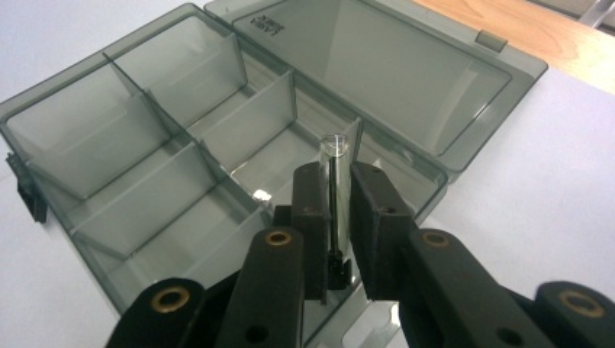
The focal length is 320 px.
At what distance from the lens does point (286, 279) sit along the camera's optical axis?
0.058 metres

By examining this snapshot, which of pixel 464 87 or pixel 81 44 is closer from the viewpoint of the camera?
pixel 464 87

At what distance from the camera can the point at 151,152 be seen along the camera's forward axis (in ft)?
0.639

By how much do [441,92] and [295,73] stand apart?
0.354ft

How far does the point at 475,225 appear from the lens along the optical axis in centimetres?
16.8

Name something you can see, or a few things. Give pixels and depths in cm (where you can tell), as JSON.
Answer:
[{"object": "small clear tube", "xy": [337, 151]}, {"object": "box", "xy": [138, 145], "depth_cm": 18.5}, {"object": "lid", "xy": [385, 65], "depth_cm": 22.8}]

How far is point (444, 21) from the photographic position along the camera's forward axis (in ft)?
0.824

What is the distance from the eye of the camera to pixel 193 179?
16.3 centimetres

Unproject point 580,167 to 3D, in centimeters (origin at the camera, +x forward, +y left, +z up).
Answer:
(18.4, -16.1, 0.4)

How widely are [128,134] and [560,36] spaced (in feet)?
1.191

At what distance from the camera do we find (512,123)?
20.1 cm

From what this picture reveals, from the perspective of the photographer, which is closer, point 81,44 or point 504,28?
point 81,44

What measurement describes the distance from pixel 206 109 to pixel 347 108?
0.101 meters

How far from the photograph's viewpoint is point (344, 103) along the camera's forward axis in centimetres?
15.7

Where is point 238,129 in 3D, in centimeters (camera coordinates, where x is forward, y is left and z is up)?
(16.9, 3.7, 2.4)

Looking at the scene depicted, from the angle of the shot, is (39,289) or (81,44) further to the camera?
(81,44)

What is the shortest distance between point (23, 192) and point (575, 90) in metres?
0.347

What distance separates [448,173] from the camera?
13.7cm
